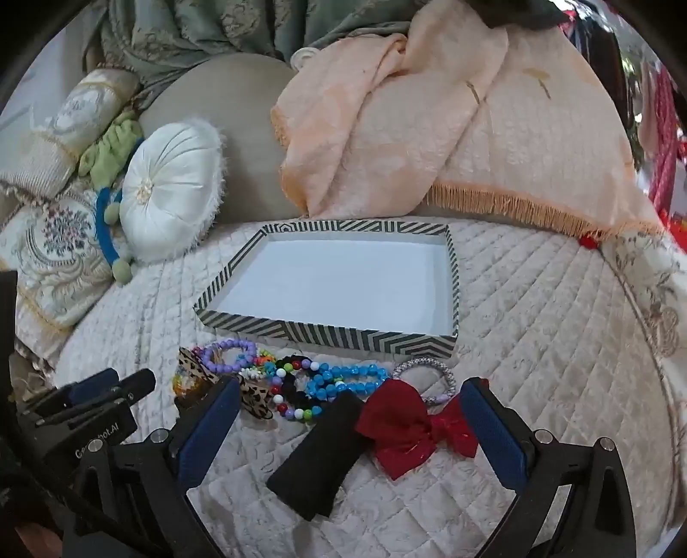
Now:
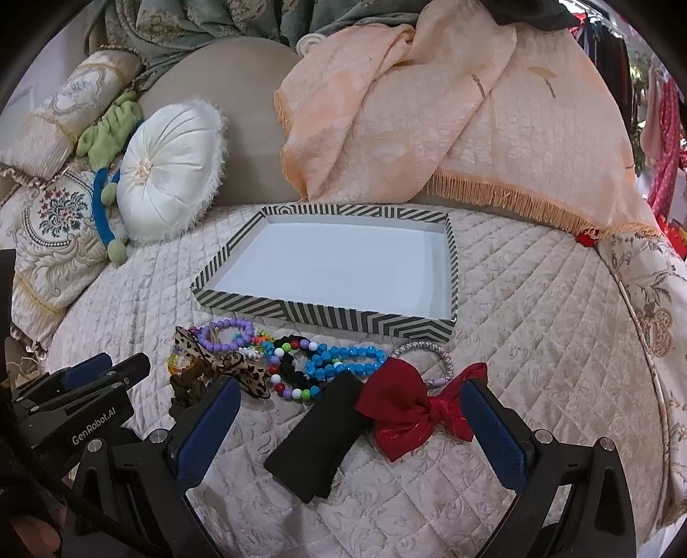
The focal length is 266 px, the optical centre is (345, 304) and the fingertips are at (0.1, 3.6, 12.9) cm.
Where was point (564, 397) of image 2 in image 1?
[570, 407]
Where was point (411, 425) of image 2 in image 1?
[412, 443]
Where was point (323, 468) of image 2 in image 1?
[326, 486]
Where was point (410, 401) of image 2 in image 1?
[411, 420]
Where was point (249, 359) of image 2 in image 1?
[251, 380]
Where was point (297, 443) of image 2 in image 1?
[300, 461]
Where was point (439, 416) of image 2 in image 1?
[441, 433]
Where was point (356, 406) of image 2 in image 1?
[357, 426]
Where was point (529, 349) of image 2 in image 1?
[533, 360]
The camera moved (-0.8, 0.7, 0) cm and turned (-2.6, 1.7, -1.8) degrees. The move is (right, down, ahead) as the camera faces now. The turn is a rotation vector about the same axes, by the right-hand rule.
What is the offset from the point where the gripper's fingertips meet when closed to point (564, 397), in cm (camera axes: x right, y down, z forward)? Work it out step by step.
Same point in image 1: (570, 407)
Lens distortion: too large to triangulate
Depth by eye: about 19.0 cm
Right of the camera: about 22.6 cm
Down from the camera: about 9.5 cm
Offset = (right, down, depth) - fingertips = (22.6, 9.5, 19.0) - (0.1, 3.6, 12.9) = (22.5, 5.9, 6.1) cm
Between the fingers? no
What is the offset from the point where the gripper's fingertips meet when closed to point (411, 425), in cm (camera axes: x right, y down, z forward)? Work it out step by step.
Same point in image 1: (412, 443)
Lens distortion: too large to triangulate
Depth by eye: about 18.2 cm
Right of the camera: about 5.0 cm
Down from the camera: about 9.2 cm
Offset = (right, down, depth) - fingertips = (5.0, 9.2, 18.2) - (0.1, 3.6, 12.9) = (4.9, 5.6, 5.3) cm
Between the fingers? no
